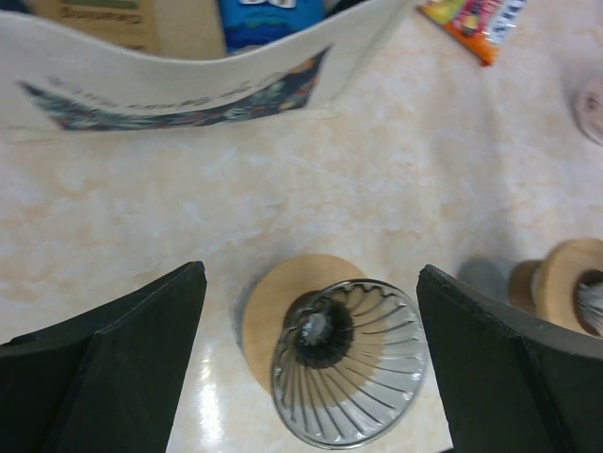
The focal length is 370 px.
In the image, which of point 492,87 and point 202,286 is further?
point 492,87

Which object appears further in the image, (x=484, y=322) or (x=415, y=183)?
(x=415, y=183)

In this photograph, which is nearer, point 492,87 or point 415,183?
point 415,183

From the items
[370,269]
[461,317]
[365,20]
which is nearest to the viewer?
[461,317]

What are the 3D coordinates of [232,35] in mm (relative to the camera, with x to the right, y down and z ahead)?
(-65, -167, 319)

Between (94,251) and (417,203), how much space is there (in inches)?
14.26

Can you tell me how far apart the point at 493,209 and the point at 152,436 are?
0.498 m

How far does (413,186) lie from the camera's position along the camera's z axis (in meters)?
0.461

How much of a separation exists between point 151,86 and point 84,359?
15.5 centimetres

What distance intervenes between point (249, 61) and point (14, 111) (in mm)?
215

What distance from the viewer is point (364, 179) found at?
1.451ft

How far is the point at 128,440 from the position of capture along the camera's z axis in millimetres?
90

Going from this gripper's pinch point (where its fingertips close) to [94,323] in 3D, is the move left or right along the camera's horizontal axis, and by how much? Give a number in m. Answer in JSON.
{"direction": "left", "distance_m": 0.051}

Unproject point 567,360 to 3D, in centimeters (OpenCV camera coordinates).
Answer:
(4.4, 2.2, 6.1)

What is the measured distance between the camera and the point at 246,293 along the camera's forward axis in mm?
382

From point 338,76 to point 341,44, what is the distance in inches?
2.70

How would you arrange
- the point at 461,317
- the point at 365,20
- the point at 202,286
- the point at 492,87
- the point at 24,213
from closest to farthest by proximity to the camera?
the point at 461,317 → the point at 202,286 → the point at 365,20 → the point at 24,213 → the point at 492,87

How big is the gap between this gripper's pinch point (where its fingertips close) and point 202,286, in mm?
43

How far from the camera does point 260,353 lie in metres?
0.275

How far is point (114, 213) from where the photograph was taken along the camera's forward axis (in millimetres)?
356

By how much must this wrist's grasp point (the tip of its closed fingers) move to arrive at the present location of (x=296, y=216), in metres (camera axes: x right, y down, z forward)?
(-0.012, -0.031, 0.261)

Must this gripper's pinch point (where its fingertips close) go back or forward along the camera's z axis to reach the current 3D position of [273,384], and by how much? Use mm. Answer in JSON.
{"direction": "forward", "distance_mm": 64}

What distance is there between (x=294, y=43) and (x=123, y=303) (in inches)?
5.64

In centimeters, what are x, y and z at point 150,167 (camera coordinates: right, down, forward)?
(-15.8, -6.0, 37.2)

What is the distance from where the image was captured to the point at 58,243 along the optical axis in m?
0.338

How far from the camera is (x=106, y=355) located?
0.261 ft

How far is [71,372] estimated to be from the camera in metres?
0.068
